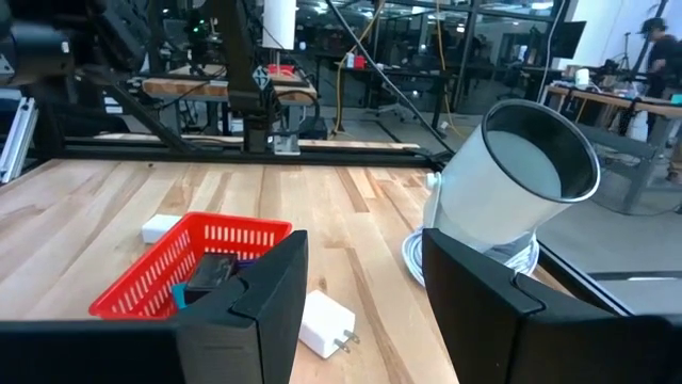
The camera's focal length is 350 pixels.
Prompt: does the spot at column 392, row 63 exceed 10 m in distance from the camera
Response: No.

